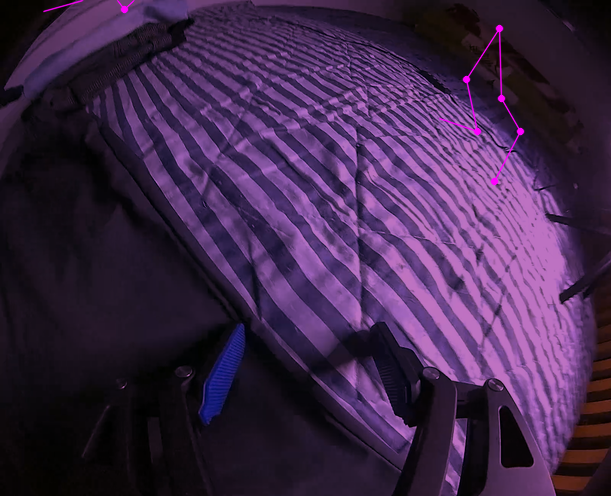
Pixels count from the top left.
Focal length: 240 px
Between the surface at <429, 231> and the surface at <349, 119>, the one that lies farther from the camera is the surface at <349, 119>.
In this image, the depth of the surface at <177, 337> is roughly 0.117 m.
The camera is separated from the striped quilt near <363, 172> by 0.179 m.
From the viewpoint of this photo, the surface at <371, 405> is 0.119 m away.
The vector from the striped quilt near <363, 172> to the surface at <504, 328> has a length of 0.188 m.
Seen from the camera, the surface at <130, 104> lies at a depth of 0.183 m.
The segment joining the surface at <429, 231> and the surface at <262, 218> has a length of 0.127 m.
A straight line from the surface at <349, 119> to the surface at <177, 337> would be 0.237 m long.
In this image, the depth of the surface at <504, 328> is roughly 0.151 m.
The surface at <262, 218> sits 0.151 m from the camera.
